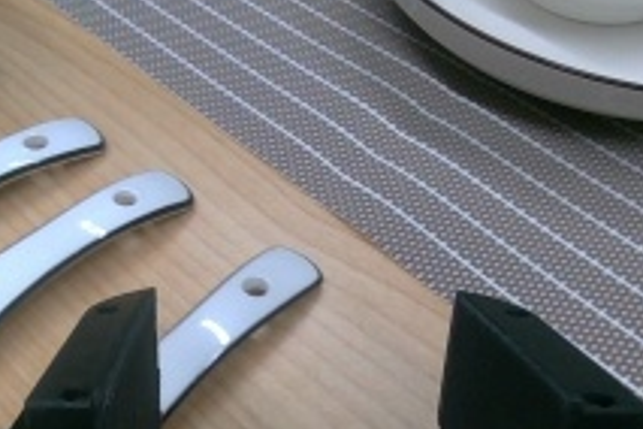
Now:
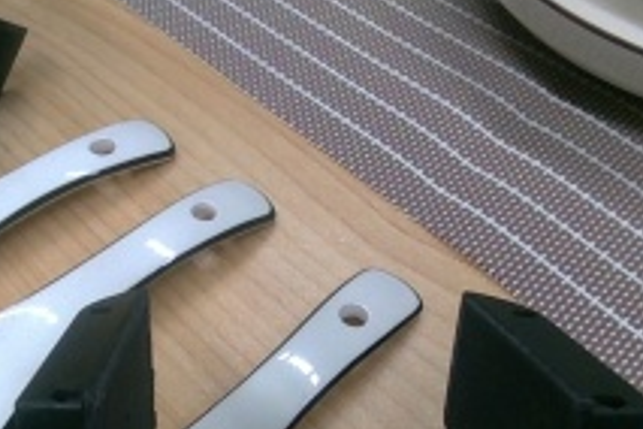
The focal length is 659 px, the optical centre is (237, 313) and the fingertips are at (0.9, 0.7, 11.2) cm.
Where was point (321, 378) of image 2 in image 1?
[224, 342]
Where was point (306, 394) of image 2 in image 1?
[210, 356]
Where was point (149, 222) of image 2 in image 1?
[75, 207]
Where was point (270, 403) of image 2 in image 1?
[175, 363]
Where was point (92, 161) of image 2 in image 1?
[26, 155]
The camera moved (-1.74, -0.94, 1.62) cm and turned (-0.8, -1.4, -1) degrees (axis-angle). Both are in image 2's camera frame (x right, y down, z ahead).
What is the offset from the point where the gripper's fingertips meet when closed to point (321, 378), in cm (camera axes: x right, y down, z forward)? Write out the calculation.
In image 1: (224, 342)
Lens distortion: small
With the camera's turn undone = (224, 342) rotated by (0.8, 1.4, 1) degrees = (240, 333)
Shift in x = 240 − 321 = -81 px
Pixels from centre = 240 − 237 = 3 px
Depth = (focal length × move right − pixels from centre × move ahead) ÷ shift = (659 × (-1.74) − 3 × 1.62) ÷ (-81) = (-1146.66 − 4.86) ÷ (-81) = -1151.52 ÷ (-81) = 14.2 cm
Right of the camera = (x − centre x) × depth ÷ focal length = (321 − 237) × 14.2 ÷ 659 = 1.8 cm
Down from the camera = (y − centre y) × depth ÷ focal length = (378 − 313) × 14.2 ÷ 659 = 1.4 cm
Offset = (right, down, depth) − fingertips = (1.8, 1.4, 14.2) − (0.9, 0.7, 11.2) = (0.9, 0.7, 3.0) cm
Between the fingers? no
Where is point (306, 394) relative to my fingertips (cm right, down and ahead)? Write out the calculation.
In image 1: (210, 356)
Lens distortion: small
With the camera's turn undone = (210, 356) rotated by (0.8, 1.4, 1) degrees = (225, 346)
Shift in x = 225 − 306 = -81 px
Pixels from centre = 225 − 237 = -12 px
Depth = (focal length × move right − pixels from centre × move ahead) ÷ shift = (659 × (-1.74) − (-12) × 1.62) ÷ (-81) = (-1146.66 − (-19.44)) ÷ (-81) = -1127.22 ÷ (-81) = 13.9 cm
Right of the camera = (x − centre x) × depth ÷ focal length = (306 − 237) × 13.9 ÷ 659 = 1.5 cm
Down from the camera = (y − centre y) × depth ÷ focal length = (394 − 313) × 13.9 ÷ 659 = 1.7 cm
Offset = (right, down, depth) − fingertips = (1.5, 1.7, 13.9) − (0.9, 0.7, 11.2) = (0.6, 1.0, 2.7) cm
Between the fingers? no
